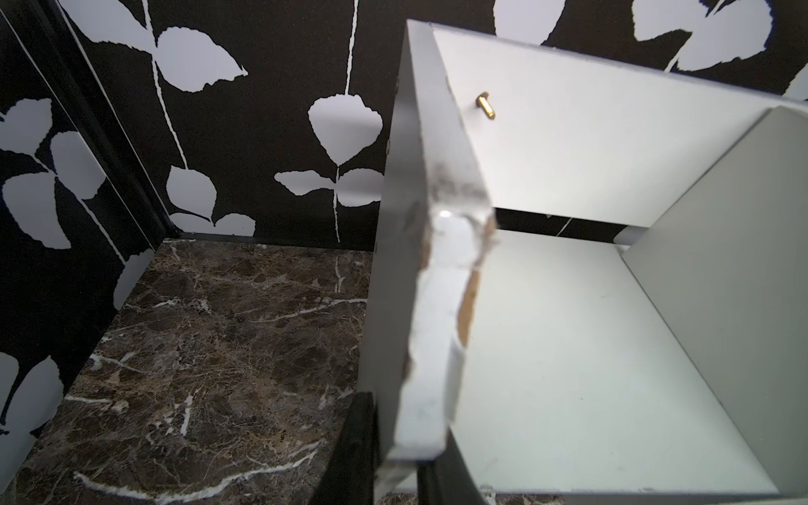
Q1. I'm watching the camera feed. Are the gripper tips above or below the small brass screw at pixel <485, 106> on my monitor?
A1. below

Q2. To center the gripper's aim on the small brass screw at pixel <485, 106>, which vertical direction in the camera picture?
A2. up

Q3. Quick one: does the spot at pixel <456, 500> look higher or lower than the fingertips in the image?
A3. lower

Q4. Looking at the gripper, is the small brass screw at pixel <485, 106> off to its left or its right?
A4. right

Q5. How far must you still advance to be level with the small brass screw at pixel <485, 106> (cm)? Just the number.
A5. 9.2

